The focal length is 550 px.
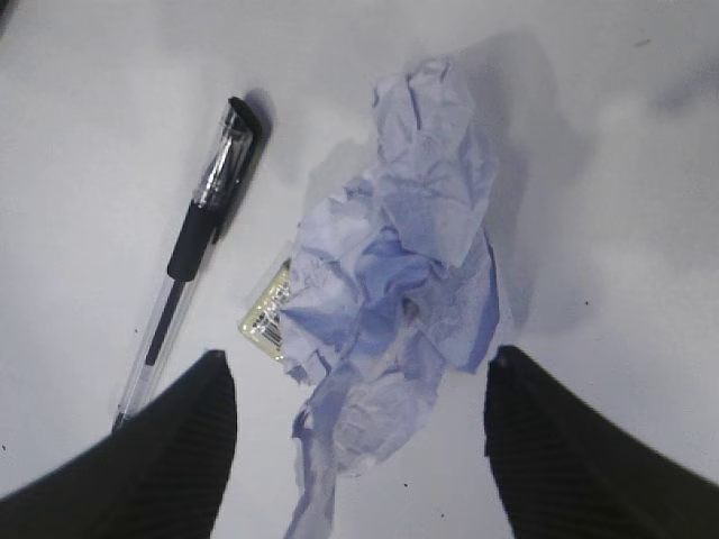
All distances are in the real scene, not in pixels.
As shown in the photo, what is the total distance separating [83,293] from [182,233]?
0.201 ft

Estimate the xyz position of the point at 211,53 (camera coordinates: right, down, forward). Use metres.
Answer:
(-0.049, -0.063, 0.179)

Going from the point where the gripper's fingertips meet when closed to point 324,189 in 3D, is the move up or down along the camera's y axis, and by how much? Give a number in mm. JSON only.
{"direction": "up", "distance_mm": 45}

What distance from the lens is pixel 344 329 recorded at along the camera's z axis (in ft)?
0.518

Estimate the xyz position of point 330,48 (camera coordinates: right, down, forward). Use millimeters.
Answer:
(-10, -61, 170)

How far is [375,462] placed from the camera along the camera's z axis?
16.3 centimetres

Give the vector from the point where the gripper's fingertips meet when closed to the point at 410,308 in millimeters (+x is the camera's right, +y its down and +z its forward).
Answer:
(13, -11, 9)

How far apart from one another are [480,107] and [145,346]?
0.516 ft

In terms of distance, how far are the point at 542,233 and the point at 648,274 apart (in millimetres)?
34

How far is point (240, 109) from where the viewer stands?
176 millimetres

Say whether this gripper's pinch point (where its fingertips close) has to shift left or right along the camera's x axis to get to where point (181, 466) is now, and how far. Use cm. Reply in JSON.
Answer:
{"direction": "left", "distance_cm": 2.7}

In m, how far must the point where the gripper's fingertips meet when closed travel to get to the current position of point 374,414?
0.048

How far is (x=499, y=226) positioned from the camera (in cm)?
17.5

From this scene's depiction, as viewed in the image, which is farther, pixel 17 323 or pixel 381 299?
pixel 17 323

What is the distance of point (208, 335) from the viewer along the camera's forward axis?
0.705 feet

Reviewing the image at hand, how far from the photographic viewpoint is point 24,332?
0.778ft

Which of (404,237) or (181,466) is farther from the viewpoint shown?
(404,237)

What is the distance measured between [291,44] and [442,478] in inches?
6.48

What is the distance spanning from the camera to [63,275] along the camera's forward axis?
8.74 inches

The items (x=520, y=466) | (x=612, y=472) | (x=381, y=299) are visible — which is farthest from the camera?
(x=381, y=299)

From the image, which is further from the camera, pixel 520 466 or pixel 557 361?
pixel 557 361

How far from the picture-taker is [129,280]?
0.705ft

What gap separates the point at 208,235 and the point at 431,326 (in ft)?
0.283

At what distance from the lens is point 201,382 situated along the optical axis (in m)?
0.099

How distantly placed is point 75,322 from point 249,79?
12.8 centimetres

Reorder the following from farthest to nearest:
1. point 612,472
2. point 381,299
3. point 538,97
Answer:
point 538,97 → point 381,299 → point 612,472

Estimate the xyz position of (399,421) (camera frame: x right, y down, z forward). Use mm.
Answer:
(11, 52, 165)
